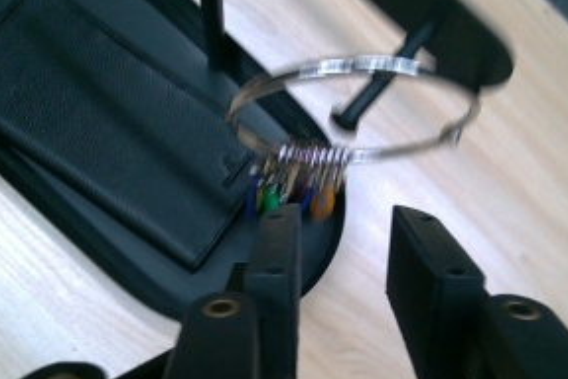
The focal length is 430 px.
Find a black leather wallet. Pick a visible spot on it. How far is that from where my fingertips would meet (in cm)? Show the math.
Where the fingertips would meet: pixel (344, 251), depth ≈ 11.2 cm
Black leather wallet: pixel (95, 113), depth ≈ 27.1 cm
Ahead = object depth - fingertip depth = 27.1 - 11.2 = 15.9 cm
Right of the fingertips ≈ -14.6 cm
Down from the fingertips ≈ -7.8 cm
Total distance = √(ahead² + right² + down²) = √(15.9² + (-14.6)² + (-7.8)²) = 23.0 cm
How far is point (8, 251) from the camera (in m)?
0.264
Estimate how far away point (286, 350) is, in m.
0.079
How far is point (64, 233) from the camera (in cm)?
27.0
